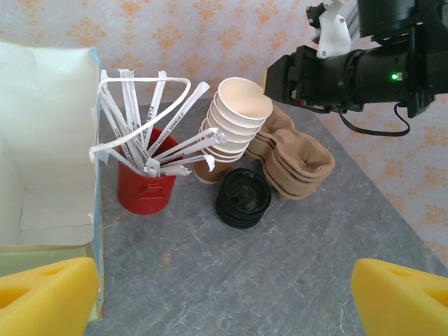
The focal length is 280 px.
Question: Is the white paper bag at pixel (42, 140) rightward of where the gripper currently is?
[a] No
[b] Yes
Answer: [a]

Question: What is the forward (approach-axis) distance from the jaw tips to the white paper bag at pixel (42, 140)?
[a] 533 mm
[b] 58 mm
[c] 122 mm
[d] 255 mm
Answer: [d]

